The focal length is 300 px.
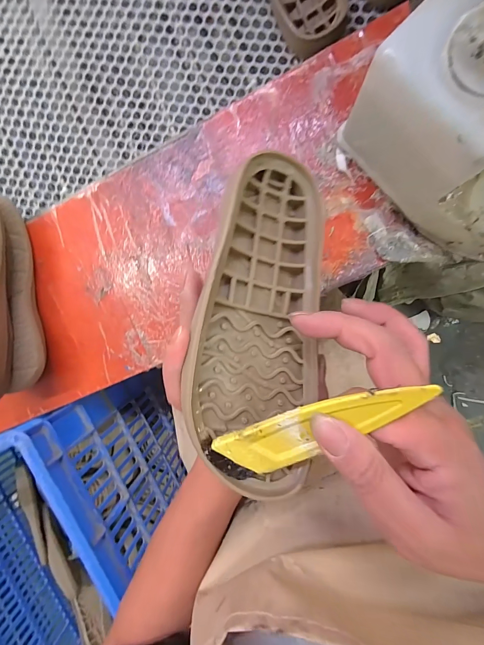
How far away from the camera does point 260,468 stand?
18.2cm

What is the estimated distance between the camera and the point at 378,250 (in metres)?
0.328

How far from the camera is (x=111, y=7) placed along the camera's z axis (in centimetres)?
37.9

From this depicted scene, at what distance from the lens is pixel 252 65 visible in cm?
36.7

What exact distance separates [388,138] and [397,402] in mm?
242

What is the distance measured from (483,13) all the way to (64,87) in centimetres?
46.2

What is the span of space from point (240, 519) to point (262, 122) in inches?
16.58

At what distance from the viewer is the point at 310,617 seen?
140 millimetres

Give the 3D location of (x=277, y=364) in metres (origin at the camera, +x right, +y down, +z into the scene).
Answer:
(0.026, 0.030, 0.213)

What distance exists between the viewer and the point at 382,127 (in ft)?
0.859

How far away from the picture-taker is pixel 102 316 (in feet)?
1.247

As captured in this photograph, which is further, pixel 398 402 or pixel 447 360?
pixel 447 360

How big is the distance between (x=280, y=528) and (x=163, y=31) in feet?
1.889

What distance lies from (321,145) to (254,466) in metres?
0.329

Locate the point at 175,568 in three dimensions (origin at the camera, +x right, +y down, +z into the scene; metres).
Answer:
(-0.061, 0.225, 0.271)

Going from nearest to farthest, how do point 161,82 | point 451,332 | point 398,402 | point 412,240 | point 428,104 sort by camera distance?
point 398,402 → point 428,104 → point 412,240 → point 161,82 → point 451,332

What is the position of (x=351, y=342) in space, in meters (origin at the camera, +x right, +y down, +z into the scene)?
(0.063, 0.011, 0.170)

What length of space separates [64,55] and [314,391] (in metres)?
0.529

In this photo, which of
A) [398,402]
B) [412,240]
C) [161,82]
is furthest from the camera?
[161,82]

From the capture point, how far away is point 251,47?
14.34 inches

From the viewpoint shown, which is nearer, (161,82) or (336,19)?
(336,19)

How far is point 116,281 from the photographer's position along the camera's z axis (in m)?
0.372
